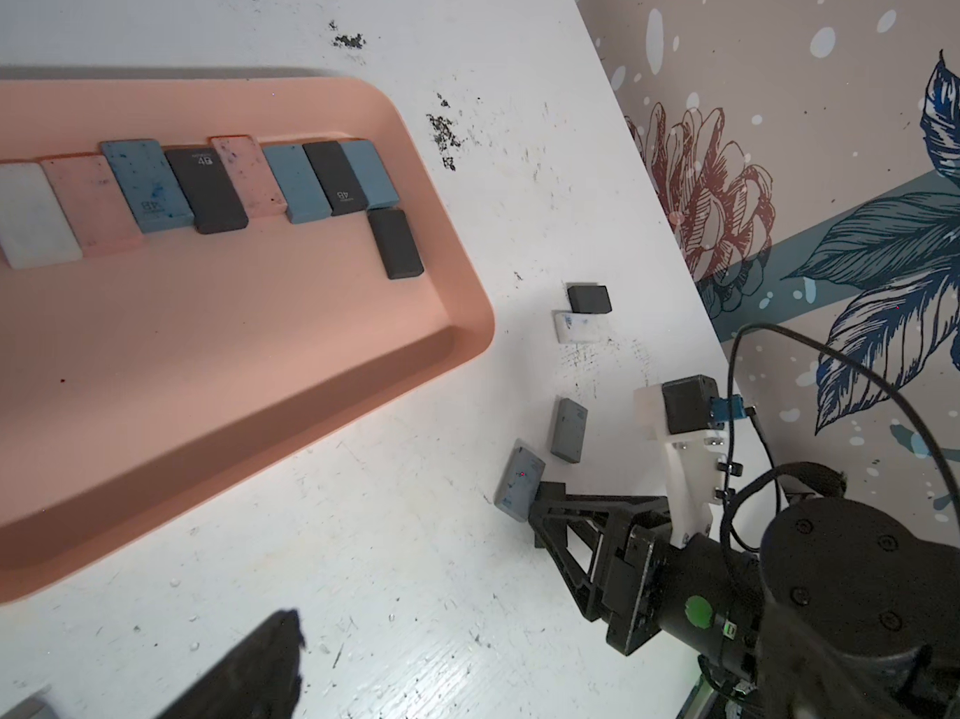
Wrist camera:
Which way would you flick the blue-stained grey eraser at pixel (308, 205), right or left from the camera's view, to widen its gap to the blue eraser at pixel (135, 158)?
1. right 2. left
1

If the blue eraser at pixel (135, 158) and the blue-stained grey eraser at pixel (308, 205) are sorted by x with reverse=False, which ends up last, the blue eraser at pixel (135, 158) or the blue-stained grey eraser at pixel (308, 205)?
1. the blue eraser 2. the blue-stained grey eraser
2

